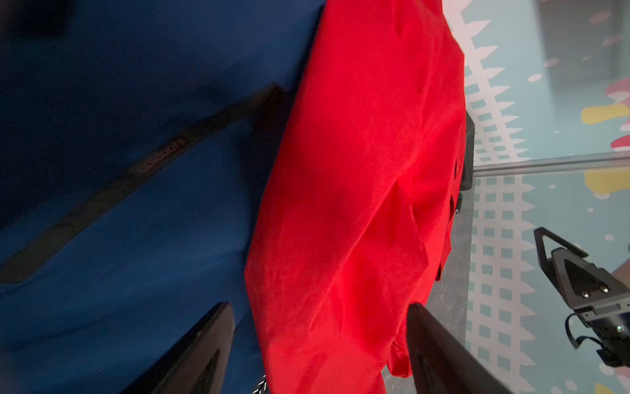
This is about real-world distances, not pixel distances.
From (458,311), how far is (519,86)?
589 millimetres

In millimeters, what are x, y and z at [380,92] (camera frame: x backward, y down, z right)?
(-128, -54, 36)

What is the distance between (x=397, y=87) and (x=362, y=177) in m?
0.055

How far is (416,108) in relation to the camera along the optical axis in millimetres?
140

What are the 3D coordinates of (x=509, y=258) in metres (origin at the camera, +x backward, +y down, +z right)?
(-0.715, 0.206, 0.621)

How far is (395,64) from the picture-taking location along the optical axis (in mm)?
137

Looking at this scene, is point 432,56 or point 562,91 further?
point 562,91

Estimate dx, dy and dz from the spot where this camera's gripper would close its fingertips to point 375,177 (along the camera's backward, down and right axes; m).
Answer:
(-0.033, -0.058, 0.033)

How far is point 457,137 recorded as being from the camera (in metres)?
0.197

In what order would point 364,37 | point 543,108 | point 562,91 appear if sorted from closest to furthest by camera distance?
1. point 364,37
2. point 562,91
3. point 543,108

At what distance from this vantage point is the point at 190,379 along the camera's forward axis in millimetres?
66

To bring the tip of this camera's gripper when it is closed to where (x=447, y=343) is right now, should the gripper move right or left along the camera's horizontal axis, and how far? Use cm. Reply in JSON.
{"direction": "right", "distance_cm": 4.2}

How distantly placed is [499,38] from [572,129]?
37.7cm

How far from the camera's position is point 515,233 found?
28.38 inches

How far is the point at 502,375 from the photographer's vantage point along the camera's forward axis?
0.646m

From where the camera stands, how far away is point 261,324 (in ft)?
0.476

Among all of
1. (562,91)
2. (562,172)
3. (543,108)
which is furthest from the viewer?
(562,172)

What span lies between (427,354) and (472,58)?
564 millimetres

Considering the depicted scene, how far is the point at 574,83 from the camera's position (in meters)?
0.455

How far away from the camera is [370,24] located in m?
0.129

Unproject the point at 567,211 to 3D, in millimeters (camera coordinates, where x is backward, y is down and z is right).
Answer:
(-651, 56, 740)

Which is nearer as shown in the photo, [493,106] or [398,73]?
[398,73]

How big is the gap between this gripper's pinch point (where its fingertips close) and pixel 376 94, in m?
0.113

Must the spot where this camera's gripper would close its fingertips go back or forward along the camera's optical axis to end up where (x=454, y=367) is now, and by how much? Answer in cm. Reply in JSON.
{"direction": "back", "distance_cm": 3.2}

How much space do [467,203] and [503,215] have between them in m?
0.141

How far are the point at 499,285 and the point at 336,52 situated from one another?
0.898 metres

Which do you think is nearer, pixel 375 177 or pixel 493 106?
pixel 375 177
